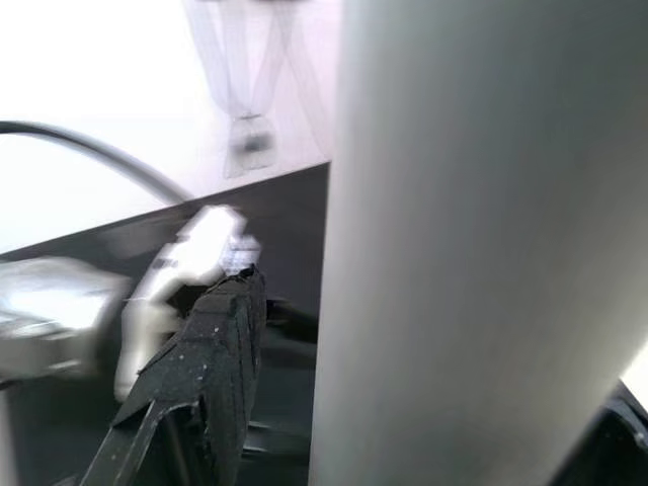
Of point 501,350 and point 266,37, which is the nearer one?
point 501,350

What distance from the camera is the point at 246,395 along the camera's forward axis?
0.079 meters

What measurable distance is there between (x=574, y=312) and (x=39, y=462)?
0.242m

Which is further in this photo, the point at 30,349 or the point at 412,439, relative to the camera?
the point at 30,349

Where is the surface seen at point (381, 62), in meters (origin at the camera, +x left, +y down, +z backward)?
(-0.006, -0.020, -0.046)

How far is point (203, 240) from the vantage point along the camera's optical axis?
16.9 cm

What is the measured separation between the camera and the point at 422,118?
0.147 feet

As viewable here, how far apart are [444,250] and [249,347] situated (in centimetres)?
5.3

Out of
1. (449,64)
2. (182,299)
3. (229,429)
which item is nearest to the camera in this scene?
(449,64)

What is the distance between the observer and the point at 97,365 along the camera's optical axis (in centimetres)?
20.5

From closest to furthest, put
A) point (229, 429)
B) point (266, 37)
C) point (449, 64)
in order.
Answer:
point (449, 64)
point (229, 429)
point (266, 37)

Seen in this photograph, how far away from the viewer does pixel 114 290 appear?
0.649 feet

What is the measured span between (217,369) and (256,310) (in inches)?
1.11

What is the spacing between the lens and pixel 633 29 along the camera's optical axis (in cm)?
3.9

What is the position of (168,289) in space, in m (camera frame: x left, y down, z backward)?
(0.060, 0.020, -0.158)

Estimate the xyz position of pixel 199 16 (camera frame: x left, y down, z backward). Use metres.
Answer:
(0.143, -0.253, -0.471)

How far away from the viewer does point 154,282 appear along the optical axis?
163 mm

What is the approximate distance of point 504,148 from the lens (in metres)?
0.043

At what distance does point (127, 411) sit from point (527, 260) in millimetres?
59

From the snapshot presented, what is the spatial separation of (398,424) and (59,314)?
18.1 centimetres

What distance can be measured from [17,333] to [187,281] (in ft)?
0.301

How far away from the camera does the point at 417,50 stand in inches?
1.73

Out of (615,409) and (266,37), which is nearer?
(615,409)
